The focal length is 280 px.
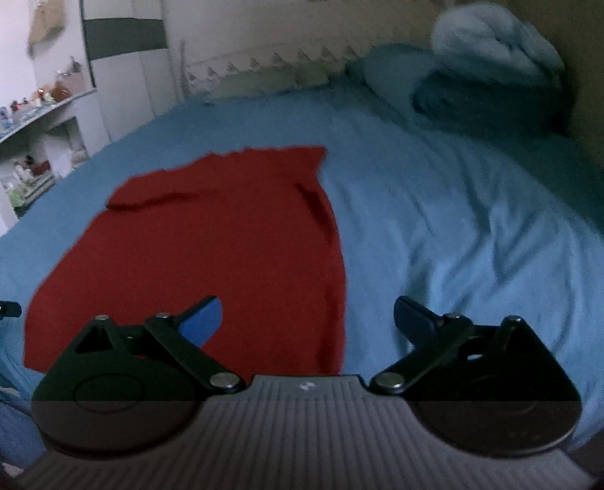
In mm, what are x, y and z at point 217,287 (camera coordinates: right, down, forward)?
(-92, 49, 277)

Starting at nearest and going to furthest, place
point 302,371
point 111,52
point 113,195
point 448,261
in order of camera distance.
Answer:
point 302,371, point 448,261, point 113,195, point 111,52

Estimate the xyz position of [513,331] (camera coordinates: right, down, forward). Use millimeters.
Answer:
(69, 31, 72)

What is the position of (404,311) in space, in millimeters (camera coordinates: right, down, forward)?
(44, 32, 118)

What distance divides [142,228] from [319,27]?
66.68 inches

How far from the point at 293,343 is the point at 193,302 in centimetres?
11.4

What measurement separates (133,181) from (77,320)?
1.314 ft

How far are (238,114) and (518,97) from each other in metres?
0.972

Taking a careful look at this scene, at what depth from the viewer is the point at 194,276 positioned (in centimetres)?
29.2

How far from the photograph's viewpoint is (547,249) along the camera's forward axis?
25.4cm

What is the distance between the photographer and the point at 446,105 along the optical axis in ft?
1.882

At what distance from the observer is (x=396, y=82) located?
654 mm

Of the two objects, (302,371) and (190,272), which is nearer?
(302,371)

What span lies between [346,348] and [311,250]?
0.125m

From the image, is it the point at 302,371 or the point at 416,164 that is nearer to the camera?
the point at 302,371

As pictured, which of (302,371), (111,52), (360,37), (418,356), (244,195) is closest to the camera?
(418,356)

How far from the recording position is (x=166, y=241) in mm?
355

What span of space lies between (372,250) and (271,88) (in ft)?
4.268

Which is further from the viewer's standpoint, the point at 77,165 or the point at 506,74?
the point at 77,165

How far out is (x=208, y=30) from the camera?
4.818 feet

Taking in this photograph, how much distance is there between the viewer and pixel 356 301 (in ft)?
0.835

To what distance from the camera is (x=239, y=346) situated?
22.0 cm

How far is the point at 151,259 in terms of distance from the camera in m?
0.326
